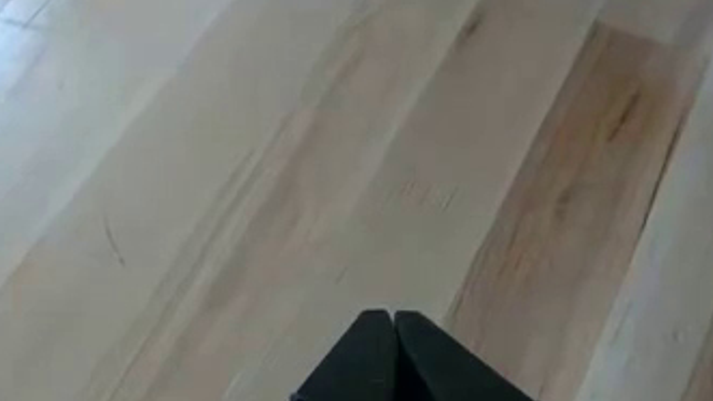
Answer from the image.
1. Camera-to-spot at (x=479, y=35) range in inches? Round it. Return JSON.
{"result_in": 11}
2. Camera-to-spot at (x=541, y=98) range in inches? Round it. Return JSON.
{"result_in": 10}
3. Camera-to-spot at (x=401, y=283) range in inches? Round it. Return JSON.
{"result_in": 9}
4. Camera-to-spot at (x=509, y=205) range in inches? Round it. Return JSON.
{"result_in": 9}
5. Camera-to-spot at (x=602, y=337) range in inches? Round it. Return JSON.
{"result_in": 8}
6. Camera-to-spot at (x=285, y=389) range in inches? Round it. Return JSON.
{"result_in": 8}
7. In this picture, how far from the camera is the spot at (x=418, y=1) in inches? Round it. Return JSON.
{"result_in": 11}
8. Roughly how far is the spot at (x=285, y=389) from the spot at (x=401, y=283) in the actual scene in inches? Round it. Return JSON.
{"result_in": 2}
